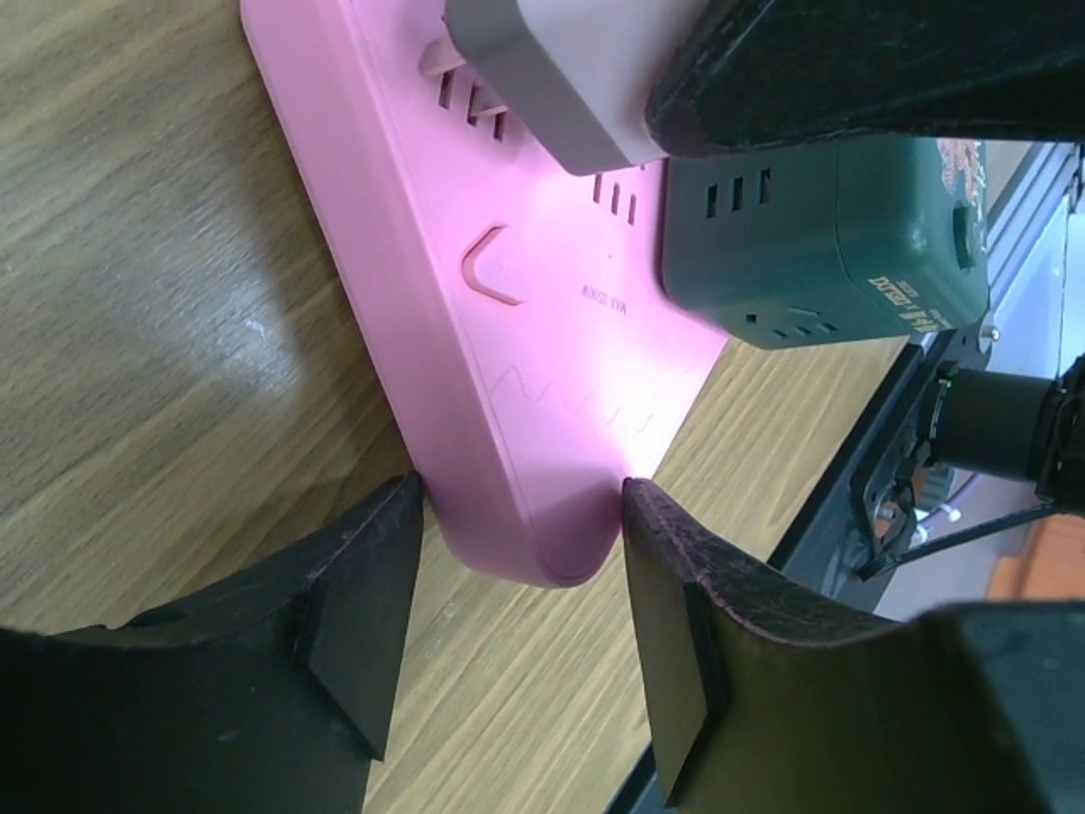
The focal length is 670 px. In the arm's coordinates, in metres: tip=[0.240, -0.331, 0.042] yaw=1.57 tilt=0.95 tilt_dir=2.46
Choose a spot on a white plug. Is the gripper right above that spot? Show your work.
White plug: pixel (573, 66)
Where the gripper would land: (521, 488)
Error right in the image ≈ -0.023 m (as if seen from straight overhead; perspective puts the point's pixel right of the landing spot)
Error up in the image ≈ 0.075 m
Image right, in the arm's axes = (cos(yaw), sin(yaw)) = (cos(1.57), sin(1.57)) = (0.001, 1.000)
Image up, in the arm's axes = (-sin(yaw), cos(yaw)) = (-1.000, 0.001)
Move = error right × image right + error up × image up = -0.023 × (0.001, 1.000) + 0.075 × (-1.000, 0.001) = (-0.075, -0.023) m
Target = tip + move = (0.240, -0.331) + (-0.075, -0.023) = (0.165, -0.354) m
Length of the move = √((-0.075)² + (-0.023)²) = 0.078 m
Lined up (within 0.02 m)? 0.078 ≥ 0.02, so no
